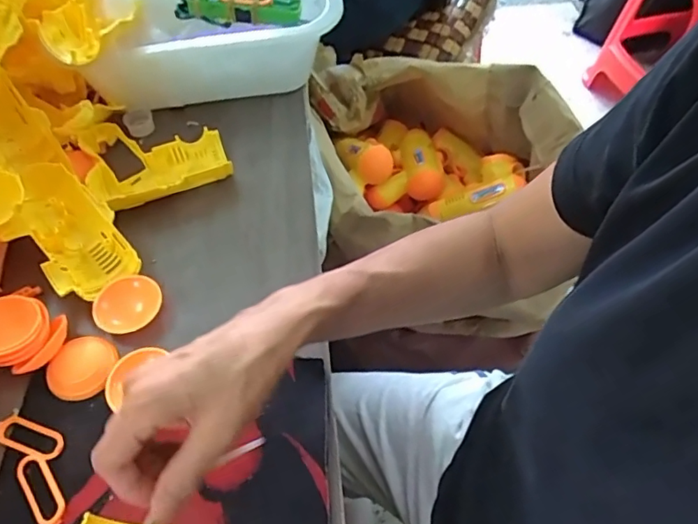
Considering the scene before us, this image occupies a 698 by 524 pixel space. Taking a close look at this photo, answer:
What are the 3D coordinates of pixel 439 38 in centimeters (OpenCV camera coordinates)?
(17.2, -43.0, 107.1)

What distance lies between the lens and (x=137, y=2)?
20.48 inches

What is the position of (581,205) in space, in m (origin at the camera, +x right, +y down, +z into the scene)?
(0.130, -0.031, 0.309)

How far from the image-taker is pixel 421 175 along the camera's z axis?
84.8 centimetres

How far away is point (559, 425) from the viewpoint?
26.3 centimetres

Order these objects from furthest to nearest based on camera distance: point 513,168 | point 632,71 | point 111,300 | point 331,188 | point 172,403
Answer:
1. point 632,71
2. point 513,168
3. point 331,188
4. point 111,300
5. point 172,403

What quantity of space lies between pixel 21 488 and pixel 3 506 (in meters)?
0.015

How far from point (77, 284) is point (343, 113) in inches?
21.79

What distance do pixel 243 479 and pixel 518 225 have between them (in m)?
0.257

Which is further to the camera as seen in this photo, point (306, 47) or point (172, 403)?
point (306, 47)

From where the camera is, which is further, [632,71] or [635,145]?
[632,71]

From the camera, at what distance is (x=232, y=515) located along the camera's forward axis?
0.338 meters

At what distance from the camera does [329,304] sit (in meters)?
0.307

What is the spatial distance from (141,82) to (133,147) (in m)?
0.062

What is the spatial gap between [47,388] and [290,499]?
0.668 ft

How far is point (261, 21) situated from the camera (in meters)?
0.527

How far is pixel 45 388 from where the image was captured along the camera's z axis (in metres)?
0.383

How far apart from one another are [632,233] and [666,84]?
0.067m

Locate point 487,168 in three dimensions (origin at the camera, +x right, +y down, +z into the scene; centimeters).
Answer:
(20.5, -13.7, 82.1)

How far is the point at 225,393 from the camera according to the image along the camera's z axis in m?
0.270

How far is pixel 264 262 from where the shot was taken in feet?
1.511

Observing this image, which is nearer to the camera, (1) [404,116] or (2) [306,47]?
(2) [306,47]

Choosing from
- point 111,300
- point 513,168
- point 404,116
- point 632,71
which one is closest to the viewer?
point 111,300
